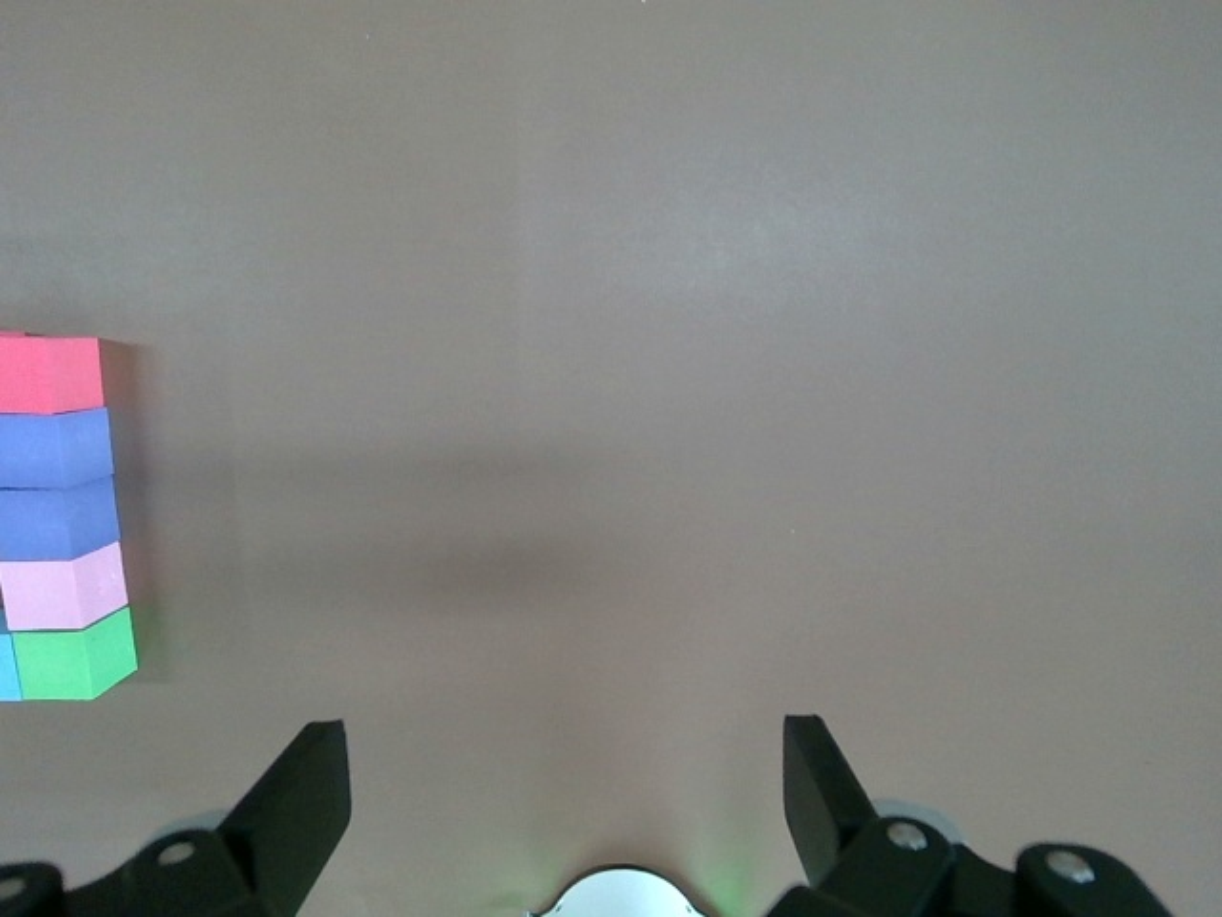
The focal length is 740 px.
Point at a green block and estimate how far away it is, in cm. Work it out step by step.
Location: (62, 663)
Opposite edges: (71, 632), (86, 699)
Apparent size = √((86 - 71)² + (699 - 632)²) = 69 px
Real size ≈ 6.0 cm
Distance from the camera = focal length × real size / apparent size = 740 × 6.0 / 69 = 64.3 cm
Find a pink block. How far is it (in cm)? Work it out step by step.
Location: (48, 593)
Opposite edges: (58, 562), (70, 630)
Apparent size = √((70 - 58)² + (630 - 562)²) = 69 px
Real size ≈ 5.8 cm
Distance from the camera = focal length × real size / apparent size = 740 × 5.8 / 69 = 62.2 cm
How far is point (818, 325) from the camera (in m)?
0.620
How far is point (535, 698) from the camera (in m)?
0.682
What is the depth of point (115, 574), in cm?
65.2
